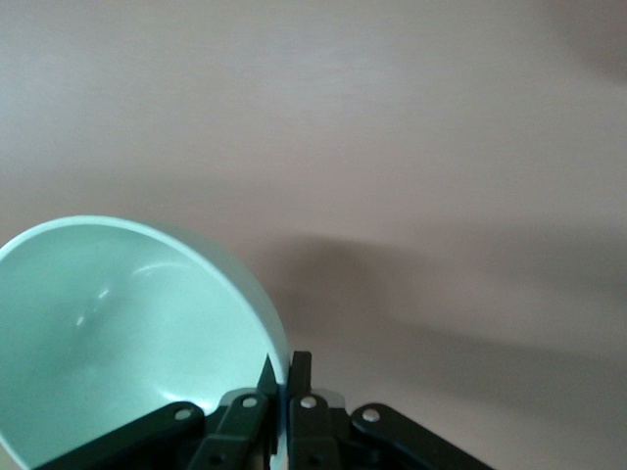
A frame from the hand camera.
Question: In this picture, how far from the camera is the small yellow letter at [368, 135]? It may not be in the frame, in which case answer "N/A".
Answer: N/A

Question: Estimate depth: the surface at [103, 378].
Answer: 0.170 meters

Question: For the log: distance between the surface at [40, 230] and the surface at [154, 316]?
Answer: 0.065 meters

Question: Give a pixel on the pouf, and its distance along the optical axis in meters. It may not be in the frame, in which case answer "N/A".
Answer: N/A

